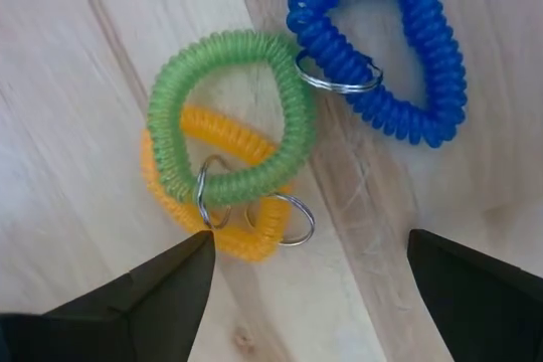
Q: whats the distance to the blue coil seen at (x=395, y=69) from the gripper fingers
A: 59 millimetres, roughly.
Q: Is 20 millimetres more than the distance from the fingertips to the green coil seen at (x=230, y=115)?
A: no
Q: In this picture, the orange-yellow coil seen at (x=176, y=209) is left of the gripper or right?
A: My answer: left.
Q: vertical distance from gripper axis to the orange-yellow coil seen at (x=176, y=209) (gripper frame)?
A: Looks like 12 millimetres up.
